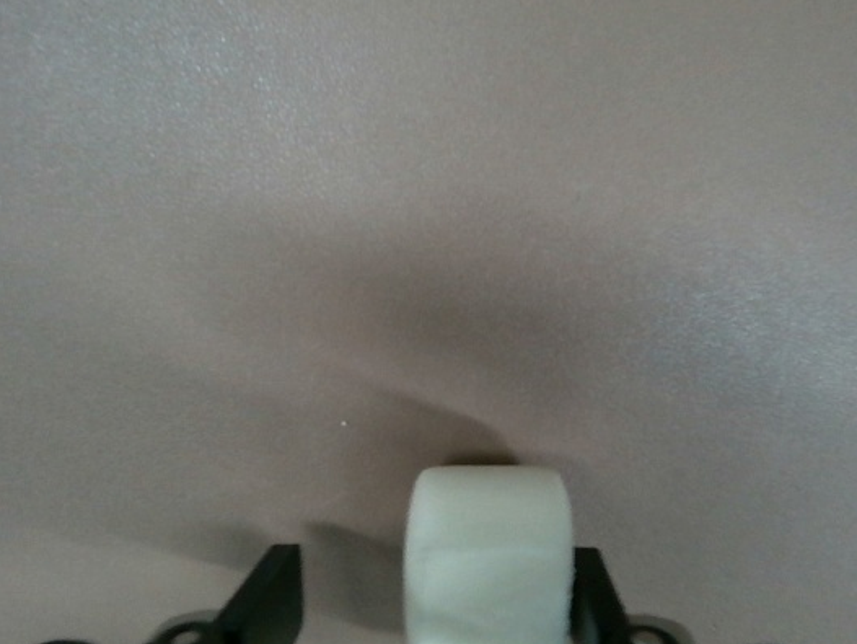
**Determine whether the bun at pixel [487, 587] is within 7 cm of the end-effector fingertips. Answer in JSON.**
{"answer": true}

